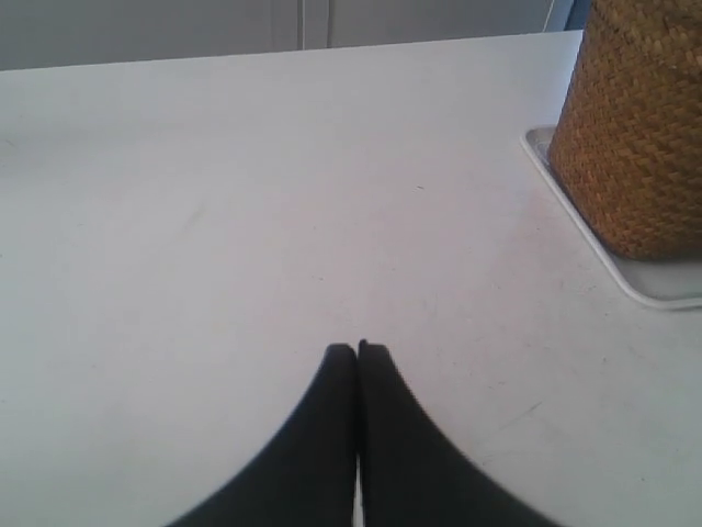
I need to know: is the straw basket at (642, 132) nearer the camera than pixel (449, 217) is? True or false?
true
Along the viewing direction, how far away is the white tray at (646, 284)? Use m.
0.450 metres
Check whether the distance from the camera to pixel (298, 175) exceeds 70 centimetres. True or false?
false
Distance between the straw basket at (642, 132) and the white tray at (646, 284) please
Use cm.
13.0 centimetres
